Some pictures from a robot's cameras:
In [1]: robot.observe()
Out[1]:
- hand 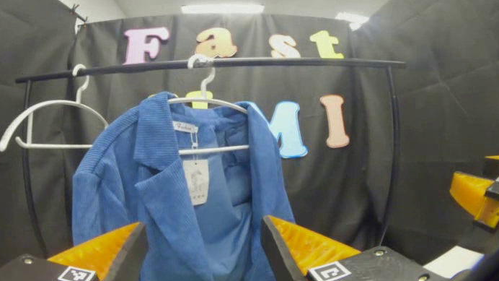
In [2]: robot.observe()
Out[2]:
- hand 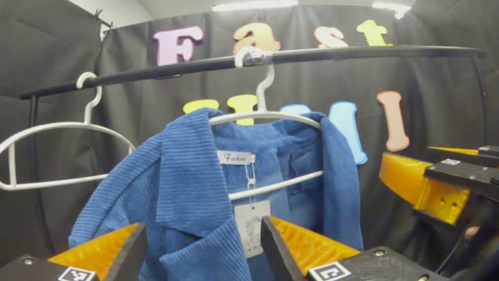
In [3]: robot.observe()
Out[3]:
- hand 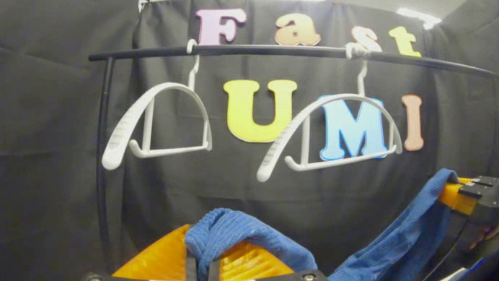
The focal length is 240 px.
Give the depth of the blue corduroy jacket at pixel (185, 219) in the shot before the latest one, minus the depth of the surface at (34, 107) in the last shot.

-36.0 cm

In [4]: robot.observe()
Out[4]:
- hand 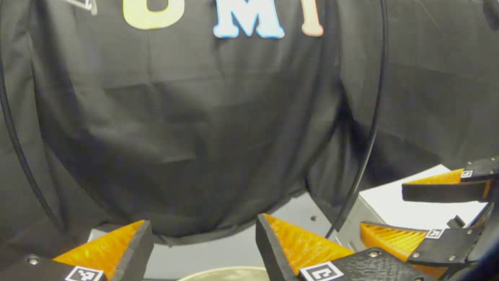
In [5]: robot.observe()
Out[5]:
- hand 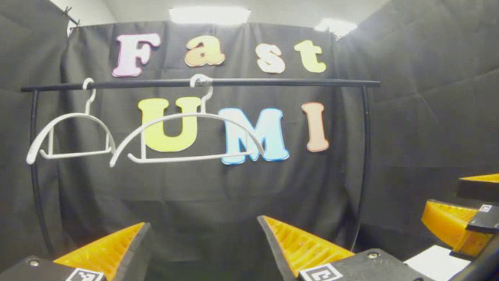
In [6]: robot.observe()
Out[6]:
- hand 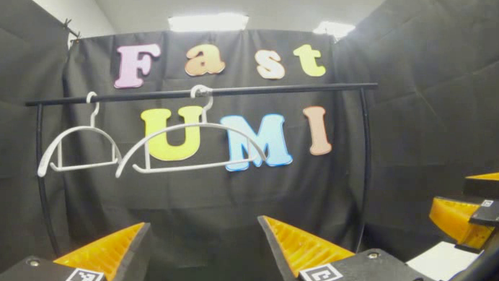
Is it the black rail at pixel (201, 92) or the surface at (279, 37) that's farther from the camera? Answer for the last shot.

the surface at (279, 37)

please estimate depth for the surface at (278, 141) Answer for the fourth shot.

103.5 cm

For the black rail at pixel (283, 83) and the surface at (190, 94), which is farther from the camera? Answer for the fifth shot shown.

the surface at (190, 94)

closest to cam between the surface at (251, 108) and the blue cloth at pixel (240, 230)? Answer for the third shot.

the blue cloth at pixel (240, 230)

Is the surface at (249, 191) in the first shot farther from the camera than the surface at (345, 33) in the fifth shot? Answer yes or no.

no

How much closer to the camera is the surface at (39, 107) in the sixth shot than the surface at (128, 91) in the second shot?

60.7 cm

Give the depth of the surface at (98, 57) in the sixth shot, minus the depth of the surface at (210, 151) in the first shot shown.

75.2 cm

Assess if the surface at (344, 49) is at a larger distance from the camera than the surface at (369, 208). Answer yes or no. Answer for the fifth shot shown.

yes

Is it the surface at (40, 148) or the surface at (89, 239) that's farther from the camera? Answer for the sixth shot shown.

the surface at (89, 239)

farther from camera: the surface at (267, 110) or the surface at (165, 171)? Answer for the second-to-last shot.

the surface at (267, 110)

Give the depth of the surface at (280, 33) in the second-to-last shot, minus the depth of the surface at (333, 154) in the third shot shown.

44.3 cm

